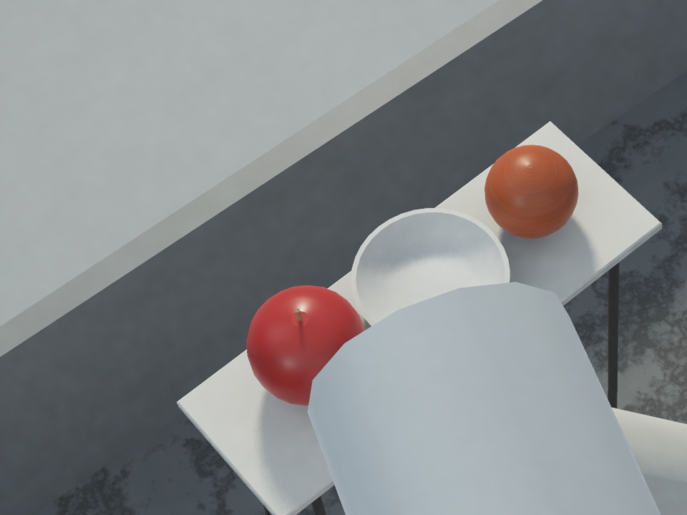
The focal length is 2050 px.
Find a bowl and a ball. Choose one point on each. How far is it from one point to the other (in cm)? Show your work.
Bowl: pixel (424, 260), depth ~ 125.5 cm
Ball: pixel (531, 191), depth ~ 121.5 cm
Offset across the image ~ 7.4 cm
Depth offset = 125.5 - 121.5 = 4.0 cm
Distance = sqrt(offset across the image**2 + depth offset**2) = sqrt(7.4**2 + 4.0**2) = 8.4 cm
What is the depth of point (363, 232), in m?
1.539
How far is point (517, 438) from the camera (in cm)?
70.0
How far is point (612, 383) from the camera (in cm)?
141.3
